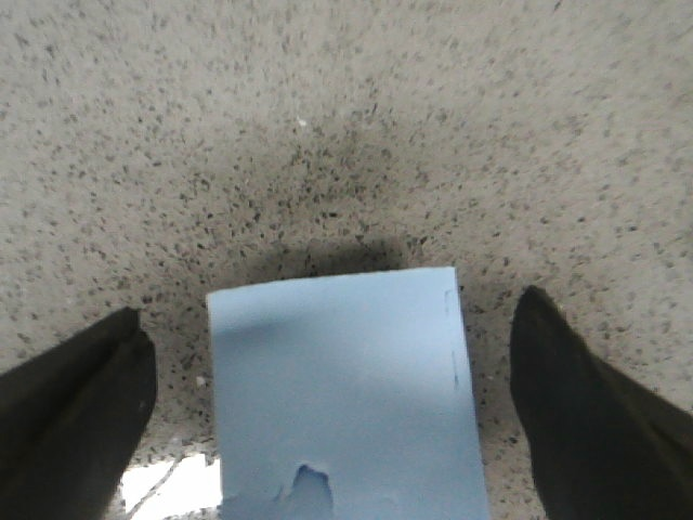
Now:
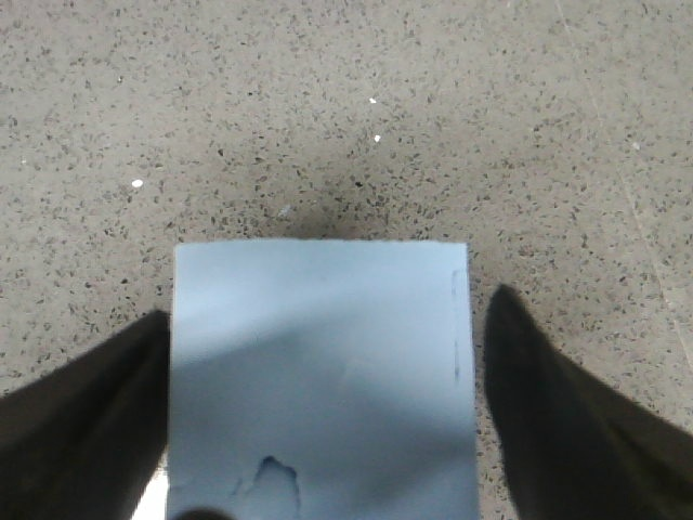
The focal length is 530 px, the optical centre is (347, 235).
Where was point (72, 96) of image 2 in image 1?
[512, 17]
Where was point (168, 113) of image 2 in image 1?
[612, 40]
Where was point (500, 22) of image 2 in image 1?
out of view
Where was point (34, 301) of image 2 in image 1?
[489, 234]
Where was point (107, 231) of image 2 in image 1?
[559, 164]
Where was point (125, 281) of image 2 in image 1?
[580, 219]
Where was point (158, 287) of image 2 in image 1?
[616, 229]
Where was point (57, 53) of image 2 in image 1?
out of view
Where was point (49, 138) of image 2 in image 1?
[492, 60]
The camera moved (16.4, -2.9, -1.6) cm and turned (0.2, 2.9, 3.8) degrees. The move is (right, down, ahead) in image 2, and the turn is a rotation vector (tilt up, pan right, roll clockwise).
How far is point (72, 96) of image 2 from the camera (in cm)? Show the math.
In image 1: (512, 17)
Lens distortion: small
Without the rotation = (512, 17) rotated by (-0.2, -2.9, -3.8) degrees = (468, 13)
Parallax in x = 468 - 72 = 396 px
Pixels from centre = 468 - 347 = 121 px
Depth = (focal length * move right - pixels from centre * move ahead) / parallax = (530 * 16.4 - 121 * (-1.6)) / 396 = (8692 - (-193.6)) / 396 = 8885.6 / 396 = 22.4 cm
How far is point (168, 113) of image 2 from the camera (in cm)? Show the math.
In image 1: (612, 40)
Lens distortion: small
Without the rotation = (612, 40) rotated by (-0.2, -2.9, -3.8) degrees = (566, 31)
Parallax in x = 566 - 168 = 398 px
Pixels from centre = 566 - 347 = 219 px
Depth = (focal length * move right - pixels from centre * move ahead) / parallax = (530 * 16.4 - 219 * (-1.6)) / 398 = (8692 - (-350.4)) / 398 = 9042.4 / 398 = 22.7 cm
